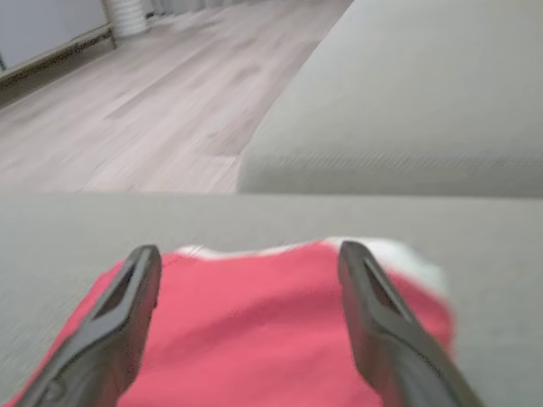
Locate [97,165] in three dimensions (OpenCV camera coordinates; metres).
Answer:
(-0.560, -0.123, 1.404)

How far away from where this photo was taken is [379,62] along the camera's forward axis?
2.147ft

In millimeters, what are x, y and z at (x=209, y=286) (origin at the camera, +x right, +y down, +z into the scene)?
(-29, 38, 201)

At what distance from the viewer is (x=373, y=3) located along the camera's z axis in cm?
104.6

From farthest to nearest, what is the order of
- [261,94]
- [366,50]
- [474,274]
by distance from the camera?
[261,94] > [366,50] > [474,274]

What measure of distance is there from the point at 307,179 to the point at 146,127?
1238mm

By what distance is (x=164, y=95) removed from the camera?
1.906 meters

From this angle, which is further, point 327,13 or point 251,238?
point 327,13

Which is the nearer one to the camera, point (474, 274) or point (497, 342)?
point (497, 342)

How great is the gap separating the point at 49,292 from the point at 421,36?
2.157 ft

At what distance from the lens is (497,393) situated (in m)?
0.194

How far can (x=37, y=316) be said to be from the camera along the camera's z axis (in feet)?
0.903

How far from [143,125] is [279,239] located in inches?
56.84

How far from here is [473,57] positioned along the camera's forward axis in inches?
23.85

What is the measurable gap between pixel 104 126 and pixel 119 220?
1462 millimetres

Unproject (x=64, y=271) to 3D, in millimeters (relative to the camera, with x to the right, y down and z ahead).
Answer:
(-152, 50, 316)

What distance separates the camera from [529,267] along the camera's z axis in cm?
26.1

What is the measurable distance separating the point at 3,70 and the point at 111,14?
0.984 meters

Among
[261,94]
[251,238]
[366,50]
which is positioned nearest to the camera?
[251,238]

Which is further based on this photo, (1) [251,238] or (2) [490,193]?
(2) [490,193]

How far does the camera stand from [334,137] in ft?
1.718

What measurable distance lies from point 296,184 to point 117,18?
3013 mm

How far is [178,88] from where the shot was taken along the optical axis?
196.0 cm
